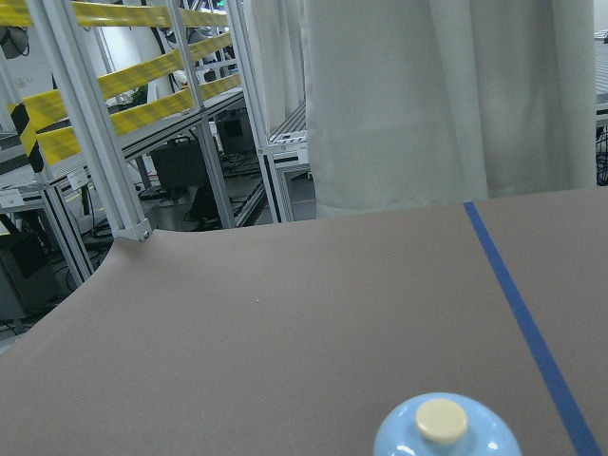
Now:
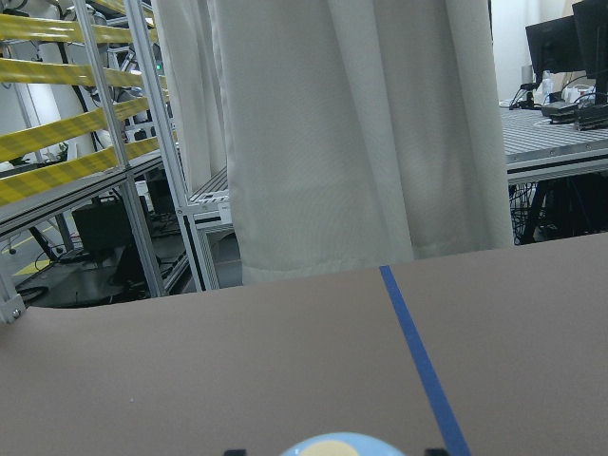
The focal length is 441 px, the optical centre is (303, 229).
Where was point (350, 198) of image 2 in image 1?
[426, 139]
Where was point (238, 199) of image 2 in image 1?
[316, 139]
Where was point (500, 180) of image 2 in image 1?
[587, 122]
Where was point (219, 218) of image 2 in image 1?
[297, 159]
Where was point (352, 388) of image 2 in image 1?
[444, 298]
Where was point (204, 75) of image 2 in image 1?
[281, 14]
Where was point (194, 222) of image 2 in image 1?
[273, 162]
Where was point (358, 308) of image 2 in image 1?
[445, 237]
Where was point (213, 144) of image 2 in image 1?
[288, 85]
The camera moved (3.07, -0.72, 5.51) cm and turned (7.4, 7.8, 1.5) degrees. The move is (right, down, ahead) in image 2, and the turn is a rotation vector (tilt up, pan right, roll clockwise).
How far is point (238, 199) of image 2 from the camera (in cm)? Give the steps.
In image 1: (316, 139)
Lens distortion: small
With the camera's turn undone = (316, 139) rotated by (-7.4, -7.8, -1.5) degrees = (254, 197)
Shift in x = 254 - 238 = 16 px
Pixels from centre = 254 - 303 = -49 px
Depth = (focal length × move right - pixels from centre × move ahead) / shift = (441 × 3.07 - (-49) × 5.51) / 16 = (1353.87 - (-269.99)) / 16 = 1623.86 / 16 = 101.5 cm
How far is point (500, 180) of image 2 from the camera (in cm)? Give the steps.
In image 1: (587, 122)
Lens distortion: small
With the camera's turn undone = (587, 122) rotated by (-7.4, -7.8, -1.5) degrees = (501, 180)
Shift in x = 501 - 500 = 1 px, too small to triangulate
Depth by eye ≈ 90.8 cm
